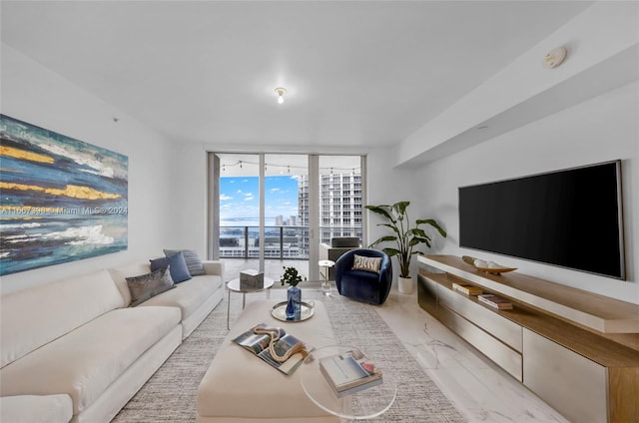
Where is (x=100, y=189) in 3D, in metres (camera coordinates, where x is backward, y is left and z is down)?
(-2.54, 2.33, -0.24)

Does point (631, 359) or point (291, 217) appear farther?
point (291, 217)

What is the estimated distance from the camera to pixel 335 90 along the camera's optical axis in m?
2.38

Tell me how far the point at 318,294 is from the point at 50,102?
148 inches

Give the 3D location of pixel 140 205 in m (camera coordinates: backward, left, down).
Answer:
(-3.25, 2.44, -0.09)

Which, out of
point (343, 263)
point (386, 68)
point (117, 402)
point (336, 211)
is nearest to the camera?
point (117, 402)

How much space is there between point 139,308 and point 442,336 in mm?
3047

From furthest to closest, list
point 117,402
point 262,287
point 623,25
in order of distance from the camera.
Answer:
point 262,287, point 117,402, point 623,25

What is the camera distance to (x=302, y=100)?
258cm

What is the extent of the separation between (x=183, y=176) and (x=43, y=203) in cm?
225

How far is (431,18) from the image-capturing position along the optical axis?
59.6 inches

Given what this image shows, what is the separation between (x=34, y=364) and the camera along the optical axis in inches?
55.4

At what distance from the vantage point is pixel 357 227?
462cm

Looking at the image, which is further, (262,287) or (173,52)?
(262,287)

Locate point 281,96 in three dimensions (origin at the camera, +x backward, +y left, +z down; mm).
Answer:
(-2389, 384, -1153)

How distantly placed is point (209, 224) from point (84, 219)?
203 centimetres

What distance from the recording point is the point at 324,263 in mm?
3895

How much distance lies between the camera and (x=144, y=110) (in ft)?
9.40

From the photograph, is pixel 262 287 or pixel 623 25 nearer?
pixel 623 25

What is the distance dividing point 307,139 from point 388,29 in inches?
95.5

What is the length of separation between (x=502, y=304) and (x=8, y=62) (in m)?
4.36

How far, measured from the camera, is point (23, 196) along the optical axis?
72.3 inches

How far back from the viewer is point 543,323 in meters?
1.80
